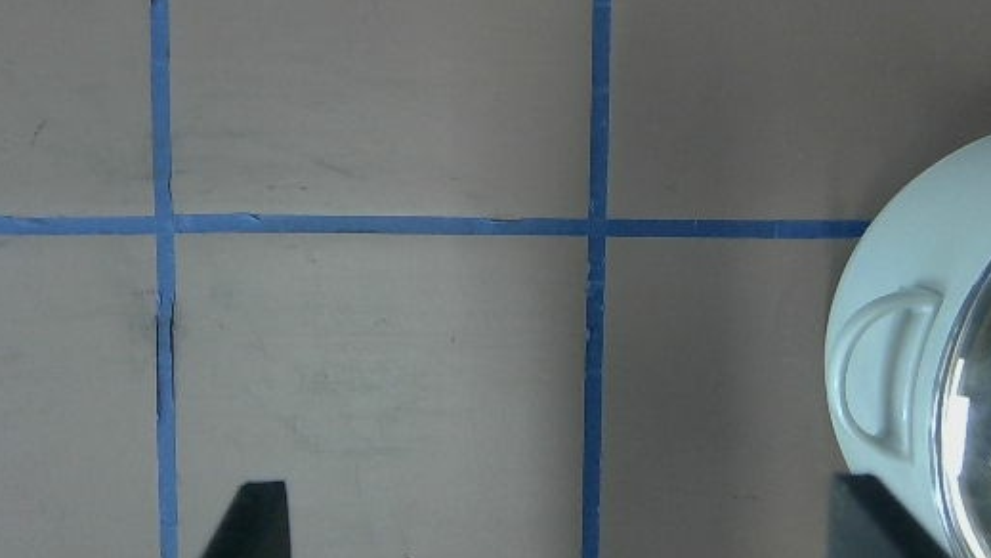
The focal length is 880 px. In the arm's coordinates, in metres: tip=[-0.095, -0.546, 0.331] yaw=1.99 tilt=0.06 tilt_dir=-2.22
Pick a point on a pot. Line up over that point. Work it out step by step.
Pot: at (907, 350)
Going straight down, the gripper lands at: (521, 251)
Gap right in the image ≈ 0.160 m
Gap up in the image ≈ -0.026 m
Image right, in the arm's axes = (cos(yaw), sin(yaw)) = (cos(1.99), sin(1.99)) = (-0.407, 0.913)
Image up, in the arm's axes = (-sin(yaw), cos(yaw)) = (-0.913, -0.407)
Move = gap right * image right + gap up * image up = 0.160 * (-0.407, 0.913) + (-0.026) * (-0.913, -0.407) = (-0.041, 0.157) m
Goal = tip + move = (-0.095, -0.546) + (-0.041, 0.157) = (-0.136, -0.389) m
Length of the move = sqrt((-0.041)^2 + 0.157^2) = 0.162 m
Already lined up (within 0.02 m)? 0.162 >= 0.02, so no
